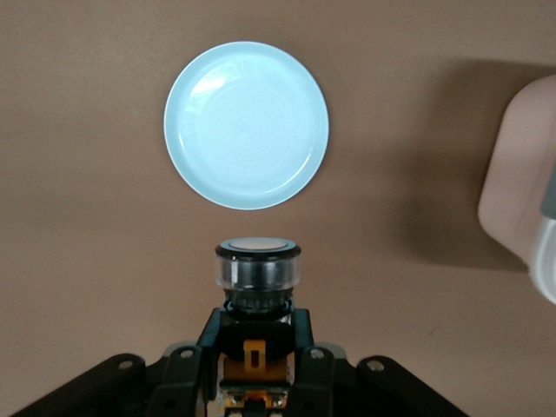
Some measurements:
Estimate the distance that separates point [90, 16] and the orange switch near [257, 269]. Report lengths in cm. Roughly is fine. Answer: ~38 centimetres
Tell me the distance between the camera and point [188, 216]. Report lengths in cm. Roughly is fine. Answer: ~43 centimetres
Point [407, 131] and the orange switch near [257, 269]: which is further from the camera? Answer: point [407, 131]
Point [407, 46] — depth (cm)? Roughly is fine. Answer: ~37 centimetres
Distance of point [57, 49] from the lens (cm)? Roughly is fine. Answer: ~37 centimetres
How far does point [63, 77] lie from the point of view of this shot (cm)? Roughly is fine. Answer: ~38 centimetres
I wonder if point [35, 321] is further away from the camera than point [90, 16]. Reply YES or NO. Answer: YES
